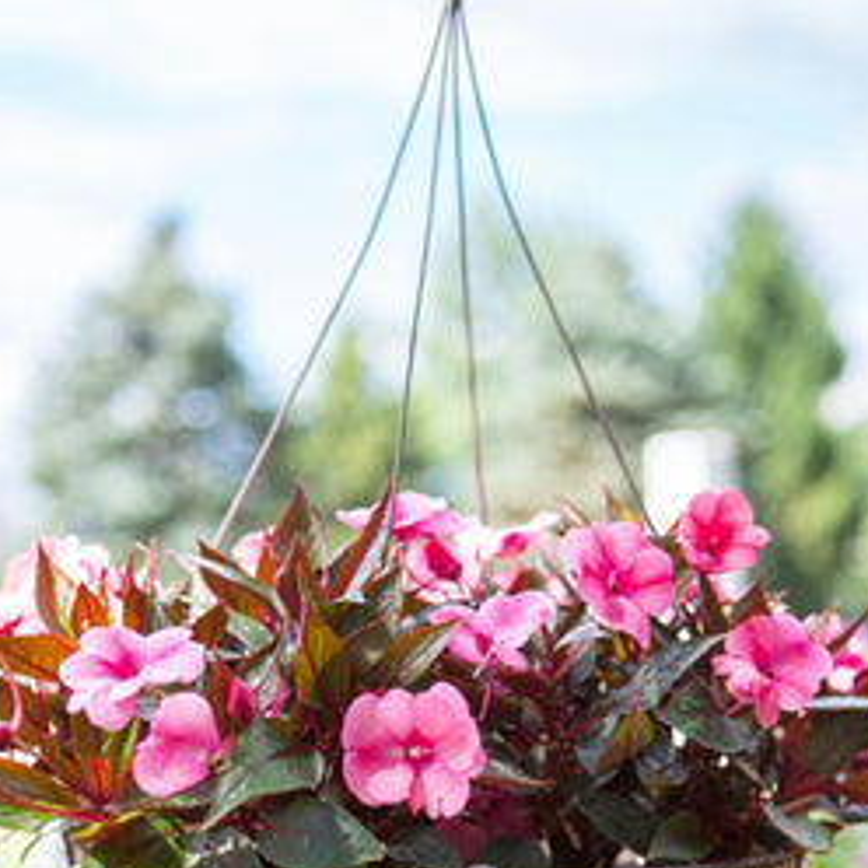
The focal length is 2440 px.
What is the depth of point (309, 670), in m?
1.044
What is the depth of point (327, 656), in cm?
104.0
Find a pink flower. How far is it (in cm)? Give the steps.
Pixel: (127, 670)
Opposite edges: (71, 691), (197, 645)
Size in pixels = √((197 − 71)² + (691 − 645)²) = 134 px
True size ≈ 5.7 cm
Distance = focal length × true size ÷ size in pixels = 2440 × 5.7 ÷ 134 = 103.8 cm
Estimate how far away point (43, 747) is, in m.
1.082
